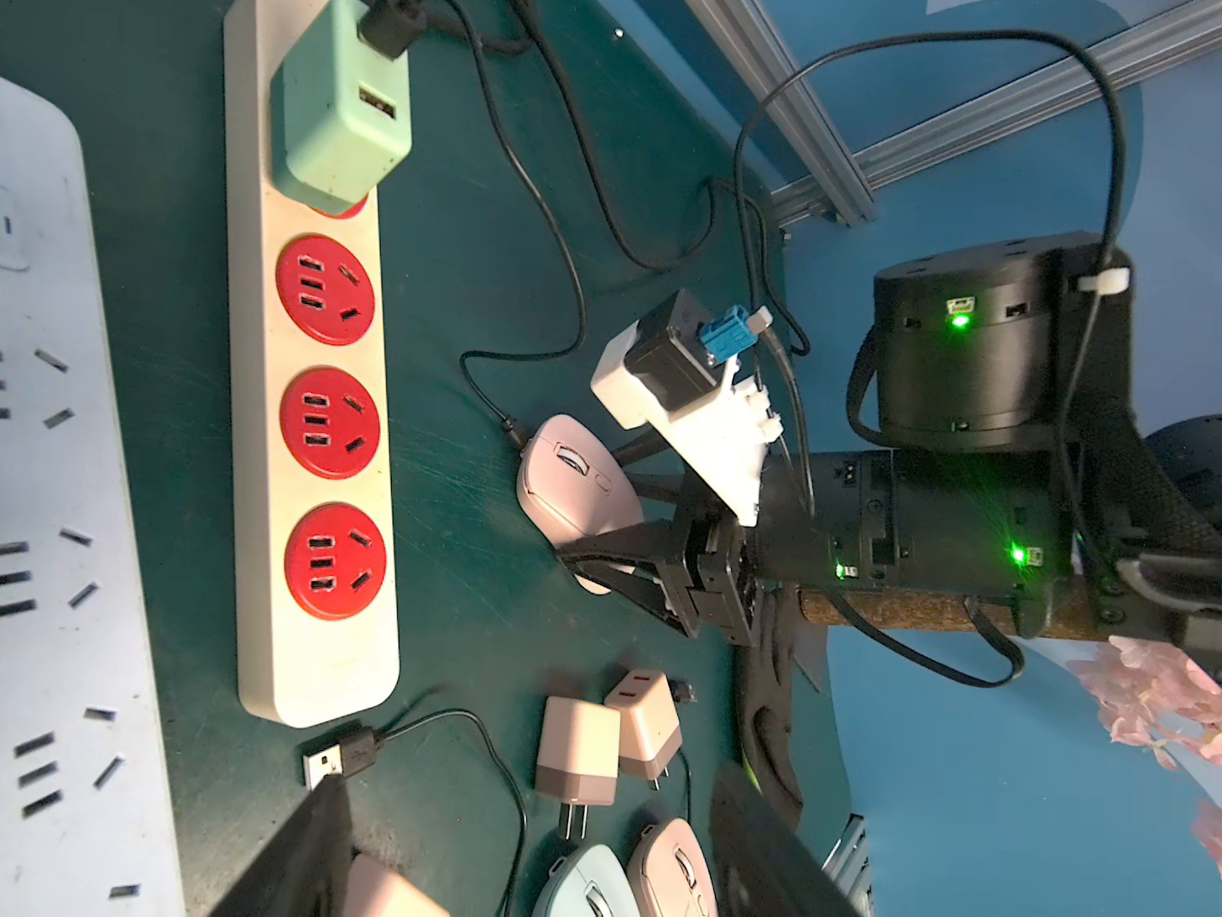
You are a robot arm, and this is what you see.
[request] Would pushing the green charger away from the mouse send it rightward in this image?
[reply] No.
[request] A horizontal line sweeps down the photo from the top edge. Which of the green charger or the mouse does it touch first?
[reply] The green charger.
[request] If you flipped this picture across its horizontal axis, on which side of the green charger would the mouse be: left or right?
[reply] Right.
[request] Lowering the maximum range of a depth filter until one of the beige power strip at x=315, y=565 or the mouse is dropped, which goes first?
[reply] The mouse.
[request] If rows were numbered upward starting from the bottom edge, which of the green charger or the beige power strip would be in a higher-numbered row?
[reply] The green charger.
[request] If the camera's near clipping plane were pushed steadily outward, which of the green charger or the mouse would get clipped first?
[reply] The green charger.
